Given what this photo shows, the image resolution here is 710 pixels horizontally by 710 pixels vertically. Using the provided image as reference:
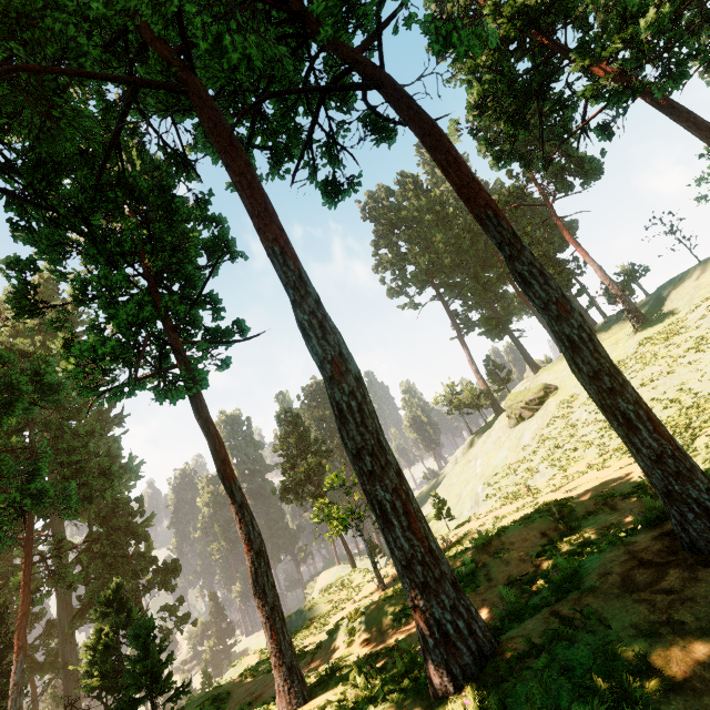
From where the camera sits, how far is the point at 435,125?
23.8 feet

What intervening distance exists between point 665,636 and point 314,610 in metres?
28.2

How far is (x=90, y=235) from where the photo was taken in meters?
12.1

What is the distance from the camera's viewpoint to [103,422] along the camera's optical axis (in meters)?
47.8

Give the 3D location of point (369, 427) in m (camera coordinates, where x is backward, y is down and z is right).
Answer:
(-6.14, 1.26, 0.26)

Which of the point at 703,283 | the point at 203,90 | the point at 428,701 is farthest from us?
the point at 703,283

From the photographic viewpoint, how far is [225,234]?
1592cm

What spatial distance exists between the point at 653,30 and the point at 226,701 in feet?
89.2

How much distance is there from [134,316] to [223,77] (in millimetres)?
6196

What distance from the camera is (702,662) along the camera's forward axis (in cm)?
361

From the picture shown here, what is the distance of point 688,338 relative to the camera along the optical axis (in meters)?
24.8

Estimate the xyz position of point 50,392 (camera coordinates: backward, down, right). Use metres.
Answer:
(-19.48, 2.04, -16.71)

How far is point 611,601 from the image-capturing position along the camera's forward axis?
16.3 ft

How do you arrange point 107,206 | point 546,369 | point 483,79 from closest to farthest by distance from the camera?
point 107,206 → point 483,79 → point 546,369

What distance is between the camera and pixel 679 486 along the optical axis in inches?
201

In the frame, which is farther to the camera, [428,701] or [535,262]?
[535,262]

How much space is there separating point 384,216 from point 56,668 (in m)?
76.1

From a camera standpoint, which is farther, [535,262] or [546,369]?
[546,369]

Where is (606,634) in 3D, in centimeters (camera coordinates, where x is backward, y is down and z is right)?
(-443, 348, 314)

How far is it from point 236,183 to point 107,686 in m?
29.7

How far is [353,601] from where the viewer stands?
2261 centimetres

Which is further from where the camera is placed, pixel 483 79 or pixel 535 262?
pixel 483 79

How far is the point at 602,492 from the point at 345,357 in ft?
36.1
